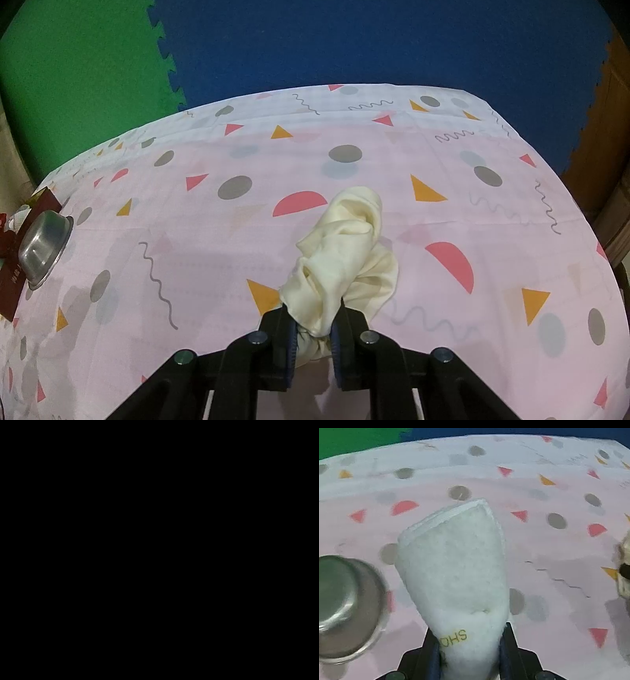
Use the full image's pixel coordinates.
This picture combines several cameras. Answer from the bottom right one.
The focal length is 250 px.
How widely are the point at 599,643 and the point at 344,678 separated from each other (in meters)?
0.275

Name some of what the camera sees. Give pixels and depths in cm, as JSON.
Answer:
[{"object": "folded white towel", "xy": [458, 574], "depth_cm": 9.2}, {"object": "steel bowl", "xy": [336, 607], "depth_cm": 20.9}]

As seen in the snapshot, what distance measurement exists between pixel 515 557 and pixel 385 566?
0.158 meters

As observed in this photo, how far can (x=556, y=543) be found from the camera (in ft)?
1.083

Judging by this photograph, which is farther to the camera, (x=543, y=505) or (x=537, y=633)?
(x=543, y=505)

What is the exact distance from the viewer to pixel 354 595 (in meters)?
0.221

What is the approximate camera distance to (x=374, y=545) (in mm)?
301

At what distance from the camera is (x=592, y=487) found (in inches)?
16.55

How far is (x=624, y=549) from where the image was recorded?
1.008ft

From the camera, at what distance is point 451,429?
462 millimetres

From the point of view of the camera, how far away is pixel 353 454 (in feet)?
1.365

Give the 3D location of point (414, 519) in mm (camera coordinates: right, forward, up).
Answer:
(-81, 333, 47)

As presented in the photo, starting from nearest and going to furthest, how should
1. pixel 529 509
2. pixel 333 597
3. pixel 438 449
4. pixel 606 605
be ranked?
1. pixel 333 597
2. pixel 606 605
3. pixel 529 509
4. pixel 438 449

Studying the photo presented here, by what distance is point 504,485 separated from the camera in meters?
0.391

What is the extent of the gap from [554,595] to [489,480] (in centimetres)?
21.2

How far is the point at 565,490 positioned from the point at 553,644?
0.265 m

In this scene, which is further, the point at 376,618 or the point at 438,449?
the point at 438,449

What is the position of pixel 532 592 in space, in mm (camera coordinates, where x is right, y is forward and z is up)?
(66, 283, -43)
